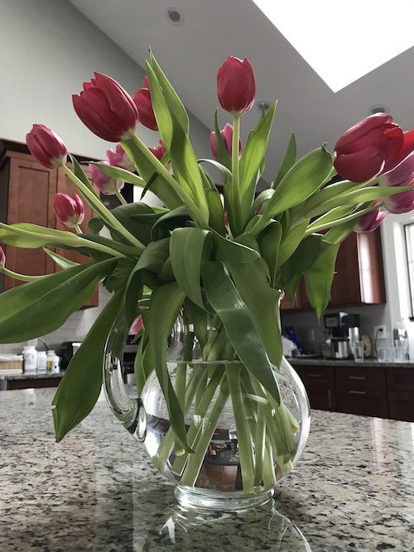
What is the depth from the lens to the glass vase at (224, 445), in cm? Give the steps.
Edges: (110, 409), (310, 409)
Actual span across the view ≈ 20.8 cm
Span in pixels = 310 - 110 = 200 px
Focal length ≈ 510 px
Distance = focal length × actual span / span in pixels = 510 × 20.8 / 200 = 53.0 cm
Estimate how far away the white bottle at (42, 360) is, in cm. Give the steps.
Edges: (42, 351), (41, 371)
Actual span across the view ≈ 15.8 cm
Span in pixels = √((42 - 41)² + (371 - 351)²) = 20 px
Distance = focal length × actual span / span in pixels = 510 × 15.8 / 20 = 402.9 cm
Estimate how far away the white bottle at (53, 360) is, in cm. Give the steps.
Edges: (53, 350), (53, 374)
Actual span across the view ≈ 18.0 cm
Span in pixels = 374 - 350 = 24 px
Distance = focal length × actual span / span in pixels = 510 × 18.0 / 24 = 382.5 cm
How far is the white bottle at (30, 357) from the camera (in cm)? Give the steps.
Edges: (29, 345), (29, 372)
Actual span across the view ≈ 20.3 cm
Span in pixels = 372 - 345 = 27 px
Distance = focal length × actual span / span in pixels = 510 × 20.3 / 27 = 383.4 cm
